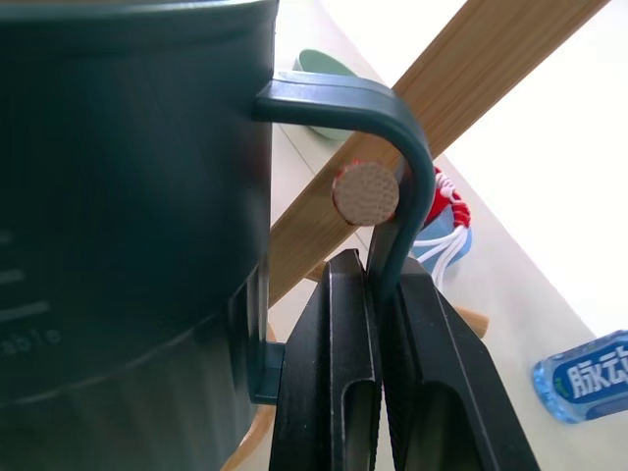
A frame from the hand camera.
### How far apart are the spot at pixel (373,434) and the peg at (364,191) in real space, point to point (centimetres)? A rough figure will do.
About 4 cm apart.

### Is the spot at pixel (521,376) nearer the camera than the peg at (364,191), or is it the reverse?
The peg at (364,191) is closer.

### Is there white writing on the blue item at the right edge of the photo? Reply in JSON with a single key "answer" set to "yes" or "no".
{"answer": "yes"}

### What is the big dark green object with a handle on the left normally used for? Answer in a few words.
holding drinks

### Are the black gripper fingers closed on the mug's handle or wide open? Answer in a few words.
closed on the handle

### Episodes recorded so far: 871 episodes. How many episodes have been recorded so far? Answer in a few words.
871 episodes

